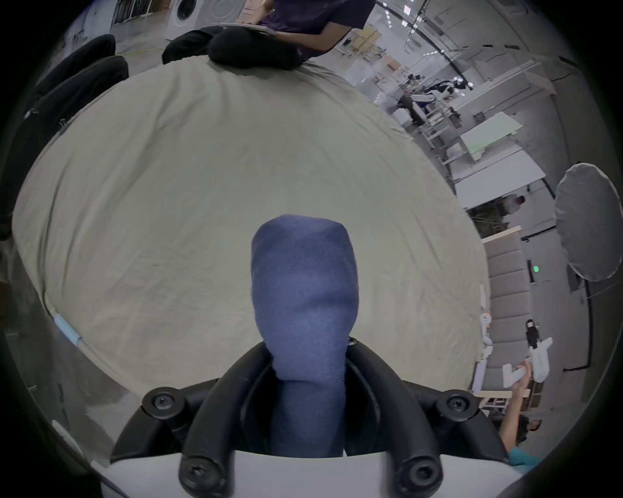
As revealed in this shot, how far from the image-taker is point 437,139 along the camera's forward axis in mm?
3671

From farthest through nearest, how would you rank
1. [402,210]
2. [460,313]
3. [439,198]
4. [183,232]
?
[439,198], [460,313], [402,210], [183,232]

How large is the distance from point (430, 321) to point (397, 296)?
0.160 metres

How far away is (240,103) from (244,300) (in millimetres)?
355

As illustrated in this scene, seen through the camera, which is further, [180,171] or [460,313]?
[460,313]

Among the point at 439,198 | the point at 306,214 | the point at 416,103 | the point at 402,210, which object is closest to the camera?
the point at 306,214

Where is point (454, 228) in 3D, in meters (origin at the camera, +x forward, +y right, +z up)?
(0.659, 0.632, 0.096)

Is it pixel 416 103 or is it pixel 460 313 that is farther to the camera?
pixel 416 103

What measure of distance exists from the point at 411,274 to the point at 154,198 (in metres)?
0.468

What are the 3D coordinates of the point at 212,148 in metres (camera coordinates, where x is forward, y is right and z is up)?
(0.218, -0.145, 0.149)

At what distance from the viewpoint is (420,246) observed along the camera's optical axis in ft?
1.386

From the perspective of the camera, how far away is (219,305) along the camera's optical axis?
0.574 feet

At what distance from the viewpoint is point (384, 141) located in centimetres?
51.1

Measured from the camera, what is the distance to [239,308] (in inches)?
7.27

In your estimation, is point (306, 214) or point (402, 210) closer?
point (306, 214)

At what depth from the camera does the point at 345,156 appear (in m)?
0.366

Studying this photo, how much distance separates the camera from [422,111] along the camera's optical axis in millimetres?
2521

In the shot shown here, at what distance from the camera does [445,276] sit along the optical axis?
1.566 feet

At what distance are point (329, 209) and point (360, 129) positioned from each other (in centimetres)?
34.7

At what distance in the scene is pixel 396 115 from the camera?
2263 millimetres

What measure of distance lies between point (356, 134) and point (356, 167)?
149mm

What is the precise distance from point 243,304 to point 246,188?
5.89 inches

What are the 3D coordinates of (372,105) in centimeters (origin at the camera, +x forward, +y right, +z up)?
(61.2, 26.5, 62.6)
